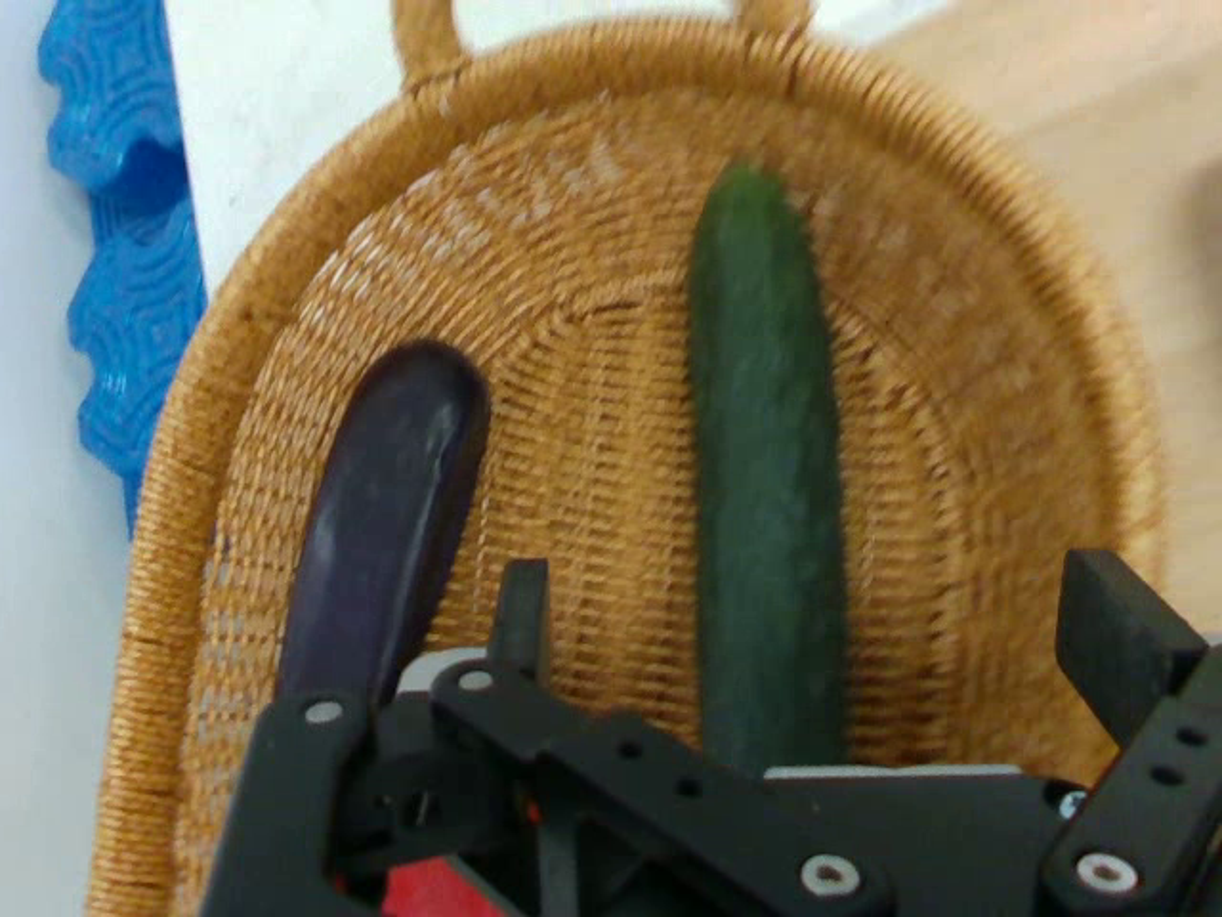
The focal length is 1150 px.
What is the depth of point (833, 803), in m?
0.114
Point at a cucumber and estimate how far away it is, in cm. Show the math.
Location: (764, 480)
Edge pixels: (698, 469), (839, 465)
Size in pixels = √((839 - 698)² + (469 - 465)²) = 141 px
True size ≈ 3.5 cm
Depth = focal length · true size / size in pixels = 1150 · 3.5 / 141 = 28.5 cm
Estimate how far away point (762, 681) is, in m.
0.268
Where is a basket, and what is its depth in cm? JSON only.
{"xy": [991, 440], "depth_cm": 29.5}
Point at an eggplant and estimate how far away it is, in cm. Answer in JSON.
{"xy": [382, 518], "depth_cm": 32.3}
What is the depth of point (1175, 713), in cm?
11.8
